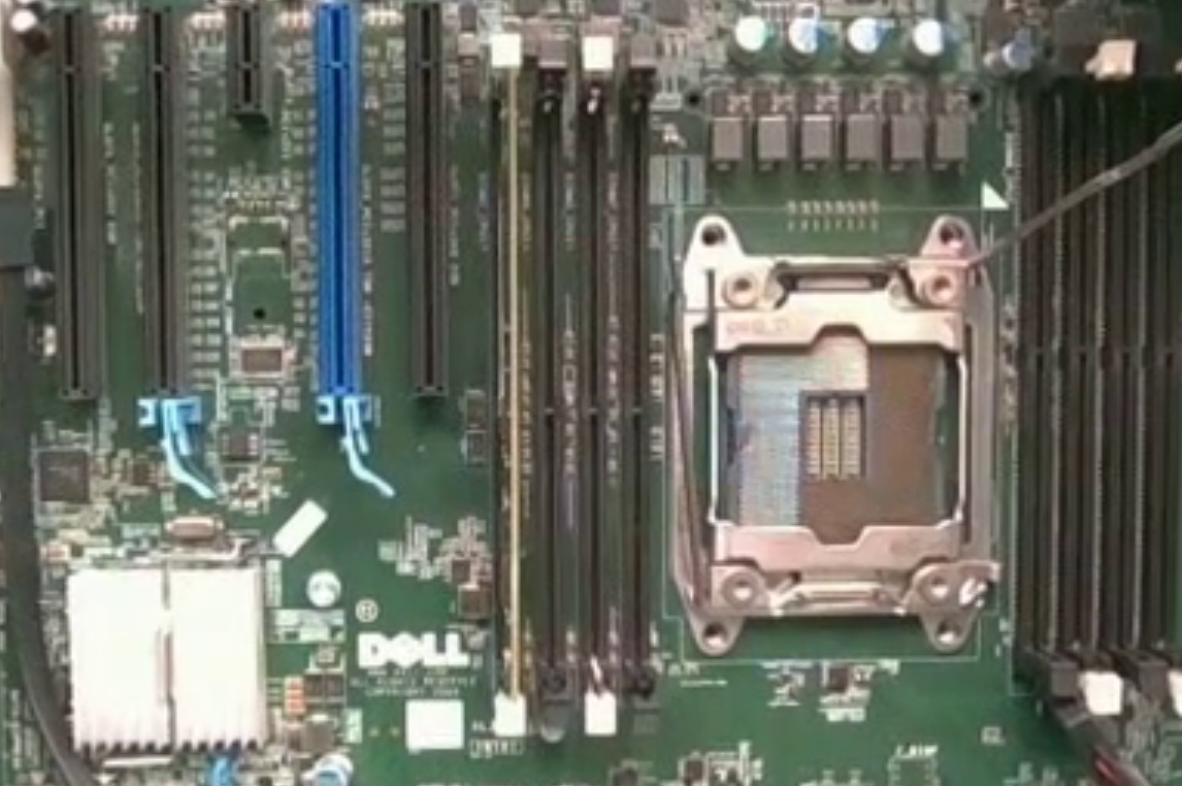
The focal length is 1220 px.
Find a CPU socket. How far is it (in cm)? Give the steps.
Pixel: (836, 379)
Endpoints: (830, 259), (834, 615)
Size in pixels = √((834 − 830)² + (615 − 259)²) = 356 px
Physical size ≈ 8.3 cm
Distance = focal length × physical size ÷ size in pixels = 1220 × 8.3 ÷ 356 = 28.4 cm
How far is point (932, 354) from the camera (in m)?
0.29
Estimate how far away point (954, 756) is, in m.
0.29
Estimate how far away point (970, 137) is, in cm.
28.7
